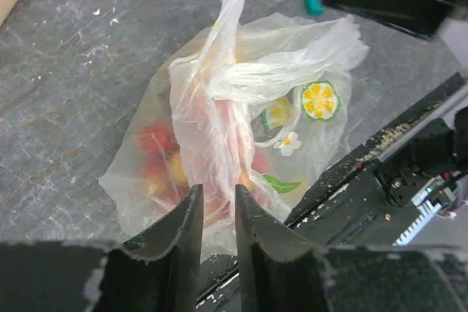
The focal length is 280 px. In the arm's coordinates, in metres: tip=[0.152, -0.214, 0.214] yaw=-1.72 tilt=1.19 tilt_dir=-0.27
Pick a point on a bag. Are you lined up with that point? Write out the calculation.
Bag: pixel (219, 134)
Going straight down, the gripper lands at: (174, 220)
Gap right in the picture ≈ 0.019 m
Gap up in the picture ≈ 0.060 m
Picture right, in the arm's axes = (cos(yaw), sin(yaw)) = (cos(-1.72), sin(-1.72)) = (-0.149, -0.989)
Picture up, in the arm's axes = (-sin(yaw), cos(yaw)) = (0.989, -0.149)
Move = gap right × picture right + gap up × picture up = 0.019 × (-0.149, -0.989) + 0.060 × (0.989, -0.149) = (0.057, -0.028) m
New position = tip + move = (0.152, -0.214) + (0.057, -0.028) = (0.209, -0.242) m
Length of the move = √(0.057² + (-0.028)²) = 0.064 m
Lined up (within 0.02 m)? 0.064 ≥ 0.02, so no
